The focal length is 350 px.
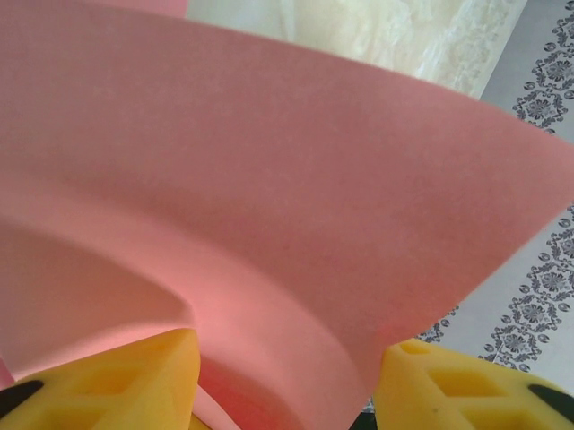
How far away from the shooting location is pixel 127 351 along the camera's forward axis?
0.076m

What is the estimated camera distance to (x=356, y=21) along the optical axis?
166 mm

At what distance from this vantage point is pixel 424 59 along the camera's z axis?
10.17 inches

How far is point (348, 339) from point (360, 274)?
0.066 feet

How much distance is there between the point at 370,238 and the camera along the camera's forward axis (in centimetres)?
7.2

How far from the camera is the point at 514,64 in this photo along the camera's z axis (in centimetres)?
55.9

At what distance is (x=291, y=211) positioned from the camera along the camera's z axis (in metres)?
0.071

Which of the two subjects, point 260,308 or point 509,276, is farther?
point 509,276

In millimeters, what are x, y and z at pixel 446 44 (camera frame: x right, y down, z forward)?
(133, -140, 282)

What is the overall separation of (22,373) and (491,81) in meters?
0.689

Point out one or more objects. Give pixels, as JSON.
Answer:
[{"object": "paper", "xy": [269, 179]}]

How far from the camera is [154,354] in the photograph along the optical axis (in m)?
0.075

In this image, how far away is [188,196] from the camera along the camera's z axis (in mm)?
72

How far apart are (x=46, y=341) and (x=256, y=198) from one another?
0.254 feet

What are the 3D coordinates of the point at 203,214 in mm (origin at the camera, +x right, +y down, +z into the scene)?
(-16, -1, 74)

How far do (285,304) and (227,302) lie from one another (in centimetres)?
1.5

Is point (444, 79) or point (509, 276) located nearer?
point (444, 79)

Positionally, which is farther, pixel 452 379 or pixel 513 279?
pixel 513 279
